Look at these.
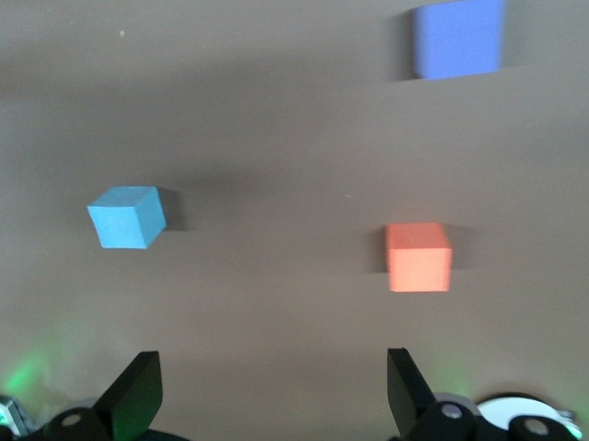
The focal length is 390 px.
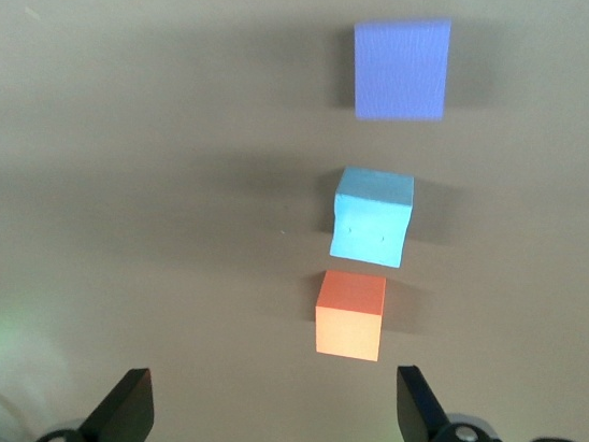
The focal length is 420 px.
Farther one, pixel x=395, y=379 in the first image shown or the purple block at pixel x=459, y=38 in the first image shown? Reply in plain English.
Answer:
Probably the purple block at pixel x=459, y=38 in the first image shown.
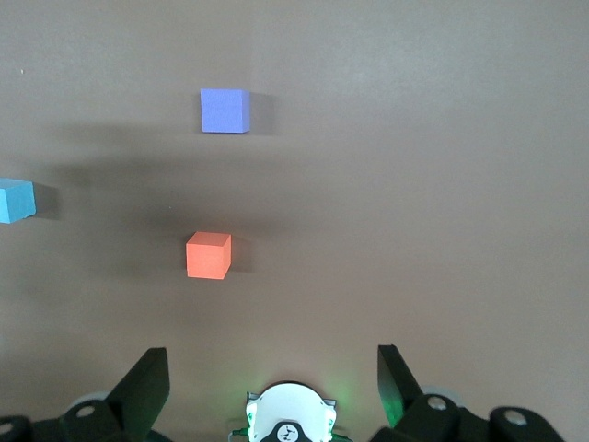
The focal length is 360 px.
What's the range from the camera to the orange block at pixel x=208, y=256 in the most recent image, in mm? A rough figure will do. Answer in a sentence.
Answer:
That's 590 mm.
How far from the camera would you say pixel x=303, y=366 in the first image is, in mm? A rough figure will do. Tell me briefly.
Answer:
634 mm.
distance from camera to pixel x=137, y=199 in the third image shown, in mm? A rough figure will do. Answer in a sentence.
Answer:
The depth is 628 mm.
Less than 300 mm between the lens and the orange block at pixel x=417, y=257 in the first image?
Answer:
No.
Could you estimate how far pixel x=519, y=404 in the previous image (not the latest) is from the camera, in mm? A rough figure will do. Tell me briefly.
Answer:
Roughly 460 mm.
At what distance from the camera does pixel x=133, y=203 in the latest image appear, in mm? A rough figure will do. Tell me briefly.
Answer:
Roughly 630 mm.
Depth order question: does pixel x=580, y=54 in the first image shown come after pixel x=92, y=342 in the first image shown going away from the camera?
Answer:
No.
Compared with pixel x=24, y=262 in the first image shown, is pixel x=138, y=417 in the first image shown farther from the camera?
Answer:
No.
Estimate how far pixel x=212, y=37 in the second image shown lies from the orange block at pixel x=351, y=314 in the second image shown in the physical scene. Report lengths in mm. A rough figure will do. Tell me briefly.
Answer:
Somewhere around 275 mm.
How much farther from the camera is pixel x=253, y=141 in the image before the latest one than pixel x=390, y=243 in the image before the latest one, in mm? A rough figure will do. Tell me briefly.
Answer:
52 mm farther.
